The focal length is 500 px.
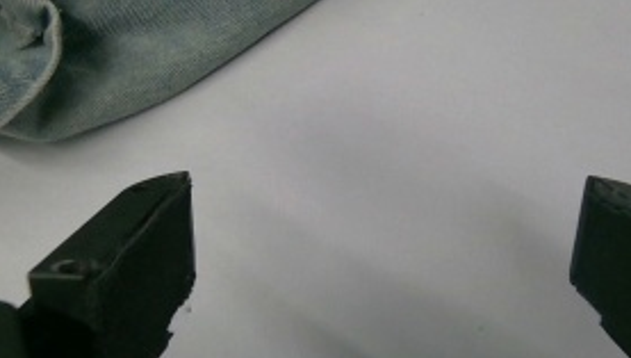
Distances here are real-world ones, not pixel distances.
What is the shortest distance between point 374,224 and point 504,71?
0.074m

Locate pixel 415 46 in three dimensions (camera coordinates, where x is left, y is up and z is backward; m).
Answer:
(-0.037, 0.049, -0.179)

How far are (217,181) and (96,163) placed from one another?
0.140 ft

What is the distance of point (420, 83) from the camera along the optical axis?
6.68 inches

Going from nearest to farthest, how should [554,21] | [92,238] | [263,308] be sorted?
1. [92,238]
2. [263,308]
3. [554,21]

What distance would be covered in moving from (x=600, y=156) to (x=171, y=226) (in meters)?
0.128

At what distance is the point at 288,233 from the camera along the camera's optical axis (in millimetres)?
144

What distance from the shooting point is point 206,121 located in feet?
0.556

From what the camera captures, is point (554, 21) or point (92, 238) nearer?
point (92, 238)

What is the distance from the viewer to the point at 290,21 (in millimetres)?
192

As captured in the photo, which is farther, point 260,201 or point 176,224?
point 260,201

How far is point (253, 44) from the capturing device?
7.38 inches

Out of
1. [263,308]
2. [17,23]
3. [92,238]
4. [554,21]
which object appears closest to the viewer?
[92,238]

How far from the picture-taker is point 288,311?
0.132 meters

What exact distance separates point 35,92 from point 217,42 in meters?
0.062

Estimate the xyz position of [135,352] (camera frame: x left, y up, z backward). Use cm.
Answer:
(2.6, -2.5, -7.4)

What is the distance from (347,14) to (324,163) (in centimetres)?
7.0

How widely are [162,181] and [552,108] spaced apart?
12.6 cm

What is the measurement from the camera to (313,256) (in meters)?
0.140

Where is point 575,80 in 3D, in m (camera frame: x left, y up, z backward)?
(-0.088, 0.033, -0.163)

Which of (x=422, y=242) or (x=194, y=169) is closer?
(x=422, y=242)

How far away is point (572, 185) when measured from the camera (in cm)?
14.2

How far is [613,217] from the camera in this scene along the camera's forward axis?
0.081m
